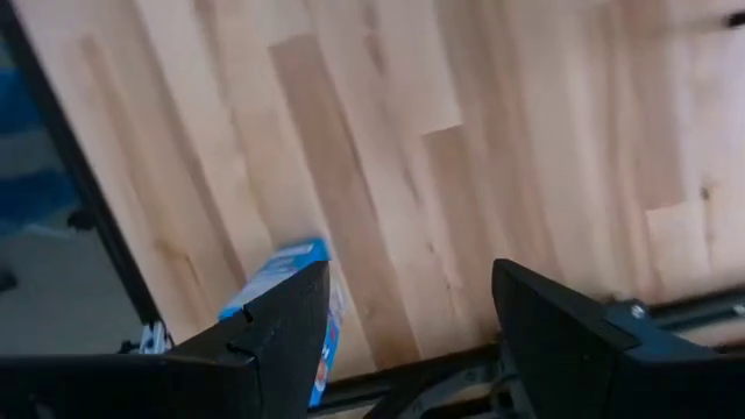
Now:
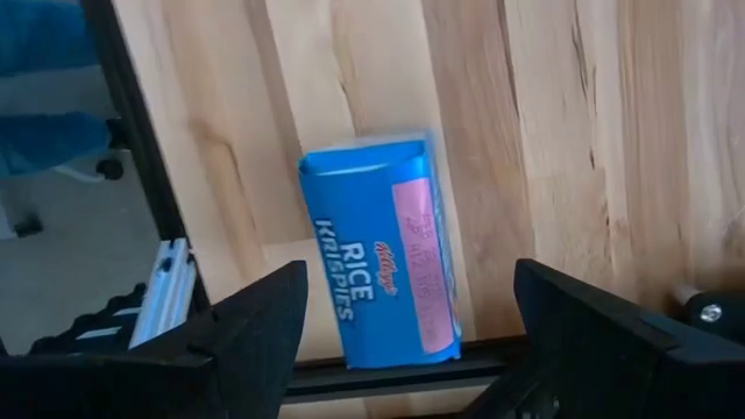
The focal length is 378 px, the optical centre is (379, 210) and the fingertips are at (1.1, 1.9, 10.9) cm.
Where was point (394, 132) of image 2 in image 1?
[298, 242]
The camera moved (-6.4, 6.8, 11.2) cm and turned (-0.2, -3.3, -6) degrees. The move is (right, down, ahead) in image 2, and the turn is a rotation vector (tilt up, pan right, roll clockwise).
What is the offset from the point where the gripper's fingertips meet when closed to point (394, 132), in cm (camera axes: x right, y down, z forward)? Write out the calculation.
Same point in image 1: (298, 242)
Lens distortion: small
With the camera's turn undone = (298, 242) rotated by (0.2, 3.3, 6) degrees = (318, 233)
Shift in y = 233 - 132 = 101 px
Pixels from centre = 233 - 210 = 23 px
Depth = (focal length * move down - pixels from centre * move ahead) / shift = (378 * 6.8 - 23 * 11.2) / 101 = (2570.4 - 257.6) / 101 = 2312.8 / 101 = 22.9 cm
Right of the camera = (x - centre x) * depth / focal length = (394 - 379) * 22.9 / 378 = 0.9 cm
Down from the camera = (y - centre y) * depth / focal length = (132 - 210) * 22.9 / 378 = -4.7 cm
From the fingertips = (right, down, depth) - fingertips = (0.9, -4.7, 22.9) - (1.1, 1.9, 10.9) = (-0.2, -6.6, 12.0) cm
Would closing now pinch that exact spot? no
